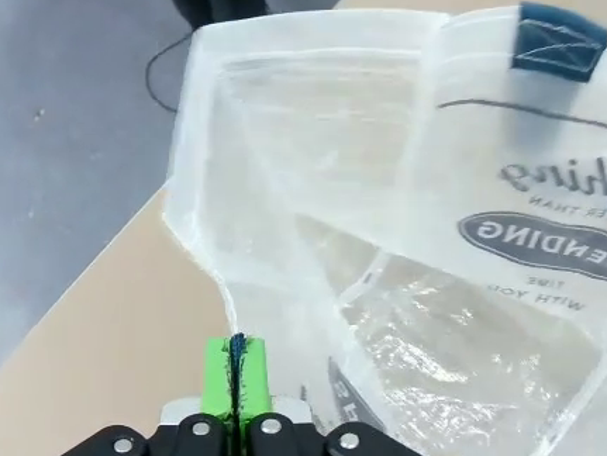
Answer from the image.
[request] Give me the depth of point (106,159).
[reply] About 4.9 feet.
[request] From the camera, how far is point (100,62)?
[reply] Maybe 5.2 feet.
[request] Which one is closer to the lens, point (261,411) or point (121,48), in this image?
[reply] I'd say point (261,411).
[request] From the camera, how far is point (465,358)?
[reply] Depth: 1.3 feet.
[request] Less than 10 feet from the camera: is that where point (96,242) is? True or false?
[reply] true
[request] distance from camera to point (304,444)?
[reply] 0.4 feet.
